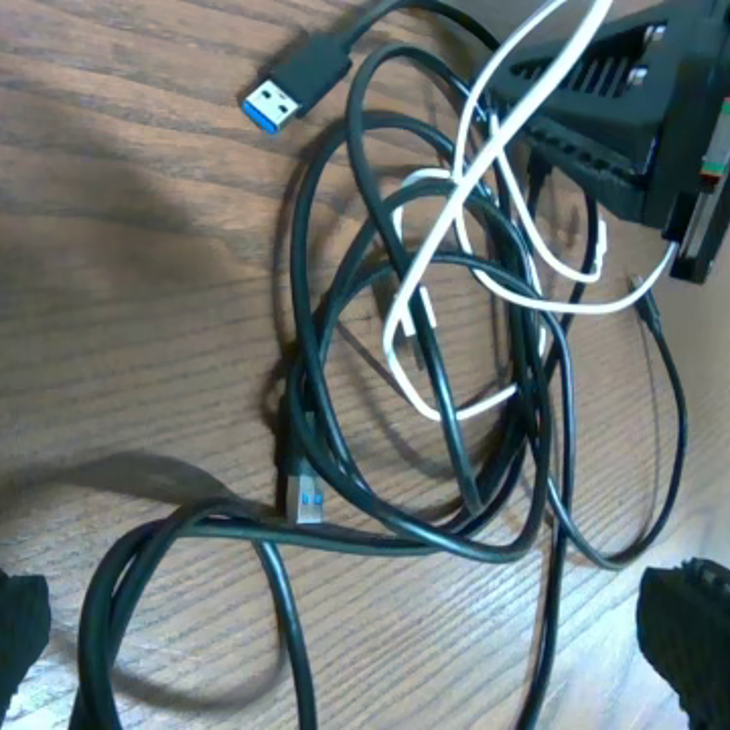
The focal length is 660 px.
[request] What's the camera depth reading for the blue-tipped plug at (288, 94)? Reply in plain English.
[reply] The depth is 0.189 m.
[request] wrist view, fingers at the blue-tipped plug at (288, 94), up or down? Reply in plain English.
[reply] The answer is up.
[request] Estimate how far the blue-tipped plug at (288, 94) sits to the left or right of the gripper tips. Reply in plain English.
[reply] Roughly 0.016 m left for the blue-tipped plug at (288, 94).
